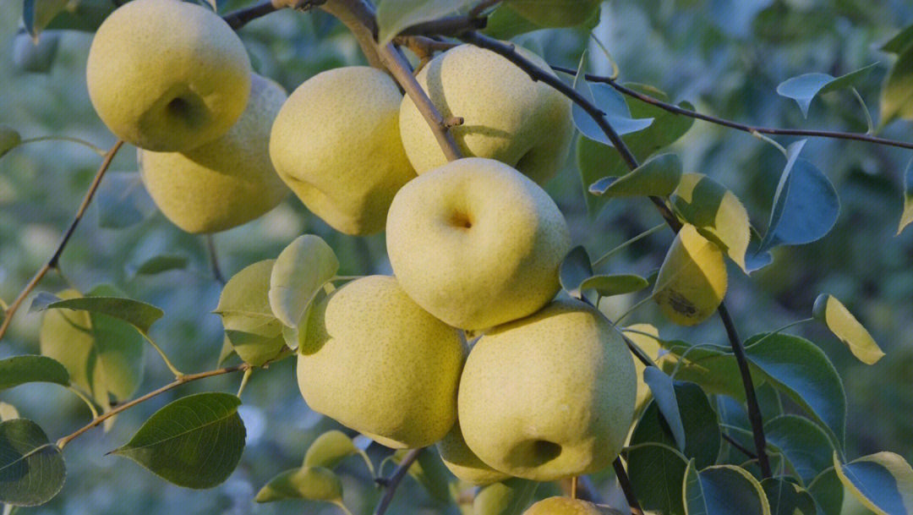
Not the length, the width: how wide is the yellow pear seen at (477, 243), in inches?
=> I'd estimate 3 inches.
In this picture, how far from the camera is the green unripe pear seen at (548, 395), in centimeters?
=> Maybe 67 centimeters.
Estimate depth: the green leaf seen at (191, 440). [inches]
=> Looks like 30 inches.
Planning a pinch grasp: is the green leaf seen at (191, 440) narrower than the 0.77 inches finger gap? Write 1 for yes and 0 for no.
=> 0
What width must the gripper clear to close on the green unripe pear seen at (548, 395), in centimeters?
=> It's about 8 centimeters across.
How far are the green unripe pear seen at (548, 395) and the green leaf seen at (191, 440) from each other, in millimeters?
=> I'd say 187 millimeters.
